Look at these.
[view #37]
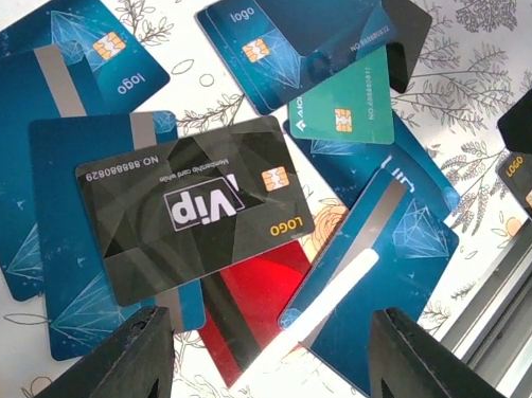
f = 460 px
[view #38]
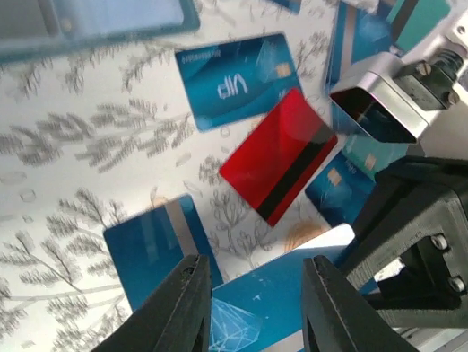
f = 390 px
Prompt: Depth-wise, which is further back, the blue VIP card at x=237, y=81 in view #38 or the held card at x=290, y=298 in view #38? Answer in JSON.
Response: {"value": "blue VIP card"}

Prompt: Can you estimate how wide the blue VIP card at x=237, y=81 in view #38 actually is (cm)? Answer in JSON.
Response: {"value_cm": 5.3}

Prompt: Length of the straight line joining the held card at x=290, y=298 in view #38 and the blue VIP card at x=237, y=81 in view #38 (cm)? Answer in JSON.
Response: {"value_cm": 14.1}

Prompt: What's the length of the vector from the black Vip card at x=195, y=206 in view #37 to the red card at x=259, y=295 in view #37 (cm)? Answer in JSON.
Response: {"value_cm": 4.4}

